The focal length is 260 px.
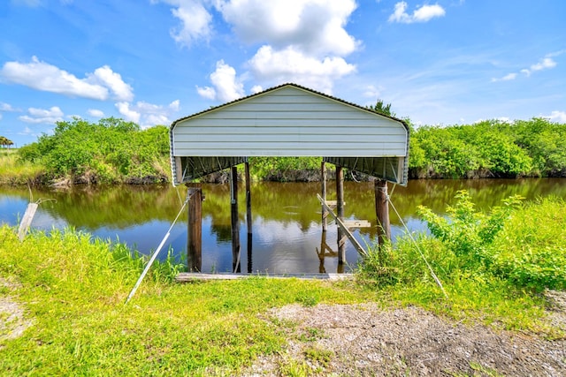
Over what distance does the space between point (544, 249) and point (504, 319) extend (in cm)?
304

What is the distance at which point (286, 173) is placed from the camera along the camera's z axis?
3059cm

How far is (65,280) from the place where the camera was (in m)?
4.93

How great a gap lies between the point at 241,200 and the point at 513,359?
1919 centimetres

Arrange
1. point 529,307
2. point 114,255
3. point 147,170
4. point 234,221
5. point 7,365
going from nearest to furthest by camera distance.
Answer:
point 7,365 < point 529,307 < point 114,255 < point 234,221 < point 147,170

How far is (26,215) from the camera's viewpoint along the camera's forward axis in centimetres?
614

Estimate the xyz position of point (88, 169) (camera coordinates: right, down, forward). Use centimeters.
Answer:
(-2047, -205, 2700)

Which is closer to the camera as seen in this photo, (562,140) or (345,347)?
(345,347)

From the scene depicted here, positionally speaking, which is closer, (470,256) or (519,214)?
(470,256)

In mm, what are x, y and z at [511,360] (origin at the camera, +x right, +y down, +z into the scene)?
(2784, 2100, 3119)

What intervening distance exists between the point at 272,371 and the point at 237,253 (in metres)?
7.13

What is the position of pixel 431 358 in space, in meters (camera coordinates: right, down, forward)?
(1.85, 2.12, 3.19)

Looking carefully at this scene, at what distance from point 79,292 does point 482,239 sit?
26.4ft

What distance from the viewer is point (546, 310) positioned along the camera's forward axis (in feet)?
13.8

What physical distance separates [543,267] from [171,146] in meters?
8.03

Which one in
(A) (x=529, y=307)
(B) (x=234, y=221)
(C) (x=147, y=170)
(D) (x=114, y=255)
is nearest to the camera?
(A) (x=529, y=307)

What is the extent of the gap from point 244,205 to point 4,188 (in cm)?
2389

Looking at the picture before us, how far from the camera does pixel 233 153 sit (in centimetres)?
620

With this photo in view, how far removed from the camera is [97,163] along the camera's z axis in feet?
89.0

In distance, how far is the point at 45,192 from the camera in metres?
22.9

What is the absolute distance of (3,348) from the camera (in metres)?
3.20

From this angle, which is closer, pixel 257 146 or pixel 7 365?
pixel 7 365

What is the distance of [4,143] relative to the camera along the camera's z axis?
204 ft
